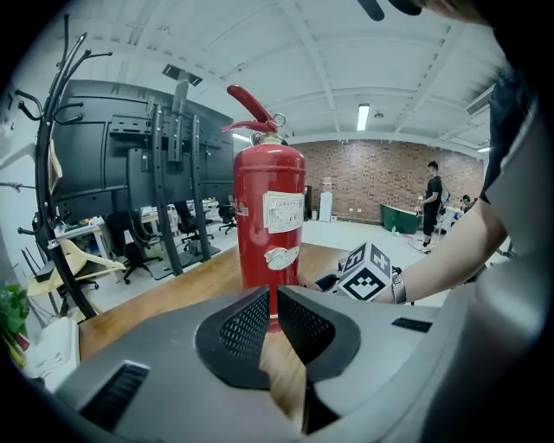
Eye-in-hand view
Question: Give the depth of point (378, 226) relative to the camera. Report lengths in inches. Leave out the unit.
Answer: 125.1

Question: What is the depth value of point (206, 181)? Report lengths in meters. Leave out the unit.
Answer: 0.823

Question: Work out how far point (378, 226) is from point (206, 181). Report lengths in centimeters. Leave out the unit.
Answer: 426.4

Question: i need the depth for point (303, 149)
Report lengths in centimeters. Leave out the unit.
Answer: 387.2

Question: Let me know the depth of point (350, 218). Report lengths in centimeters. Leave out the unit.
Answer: 356.9

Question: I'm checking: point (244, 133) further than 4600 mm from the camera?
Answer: no

